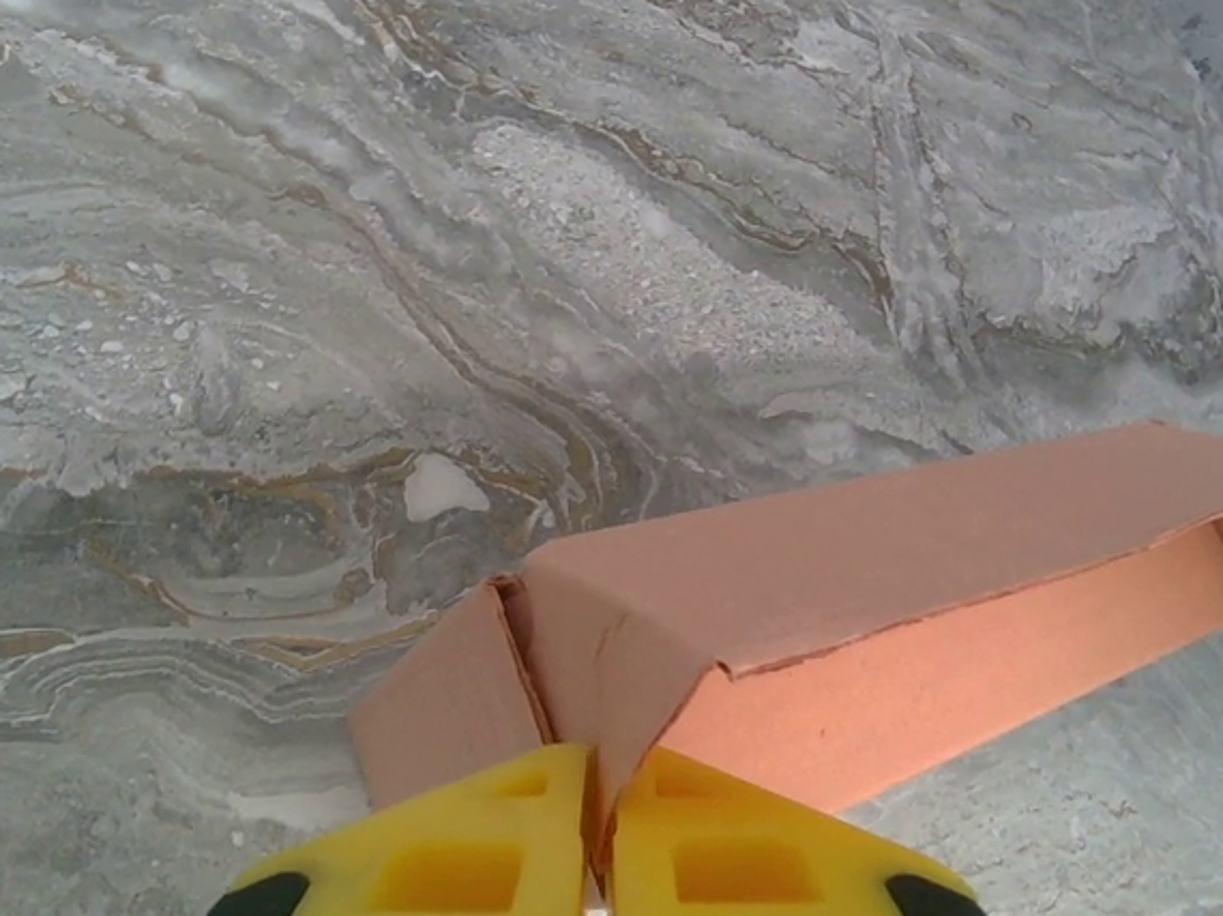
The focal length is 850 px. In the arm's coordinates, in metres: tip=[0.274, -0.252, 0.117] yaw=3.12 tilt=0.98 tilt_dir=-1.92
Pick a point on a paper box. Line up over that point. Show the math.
Paper box: at (827, 640)
Going straight down, the gripper lands at: (389, 839)
Offset right in the picture ≈ 0.018 m
Offset up in the picture ≈ 0.014 m
Picture right, in the arm's axes = (cos(yaw), sin(yaw)) = (cos(3.12), sin(3.12)) = (-1.000, 0.022)
Picture up, in the arm's axes = (-sin(yaw), cos(yaw)) = (-0.022, -1.000)
Move = offset right * picture right + offset up * picture up = 0.018 * (-1.000, 0.022) + 0.014 * (-0.022, -1.000) = (-0.018, -0.014) m
New position = tip + move = (0.274, -0.252) + (-0.018, -0.014) = (0.256, -0.266) m
Length of the move = sqrt((-0.018)^2 + (-0.014)^2) = 0.023 m
Already lined up (within 0.02 m)? 0.023 >= 0.02, so no
